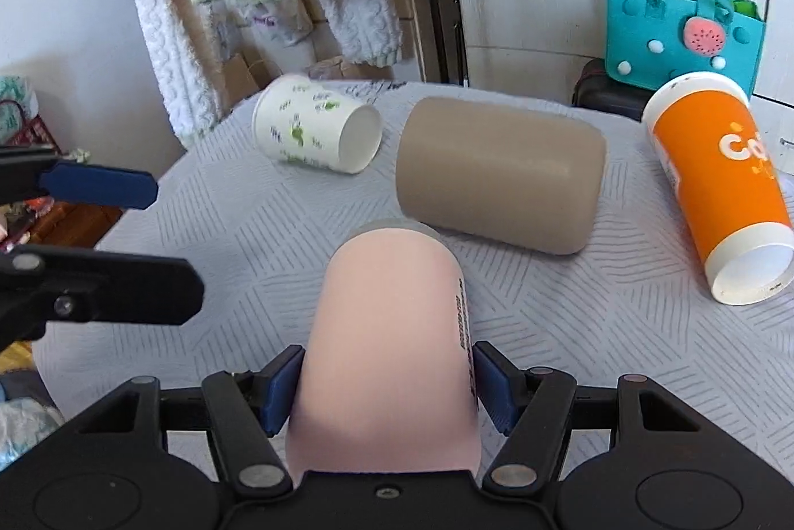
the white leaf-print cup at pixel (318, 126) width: 5.9 cm.
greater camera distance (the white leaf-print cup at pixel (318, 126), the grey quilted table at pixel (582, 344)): The white leaf-print cup.
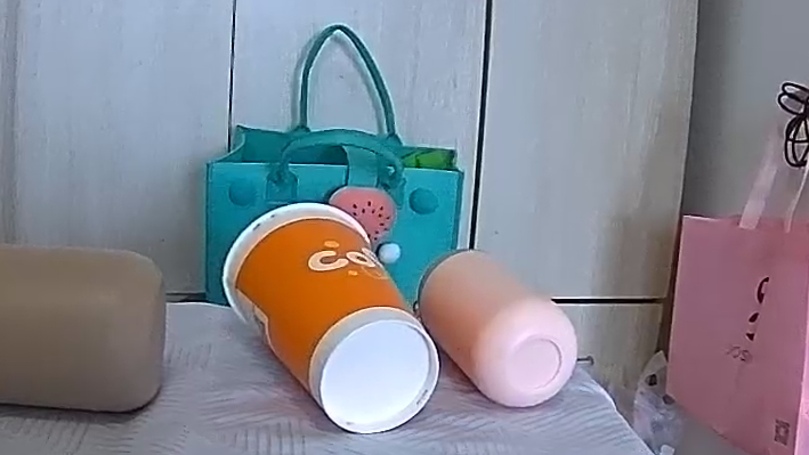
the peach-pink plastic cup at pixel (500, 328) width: 5.6 cm.
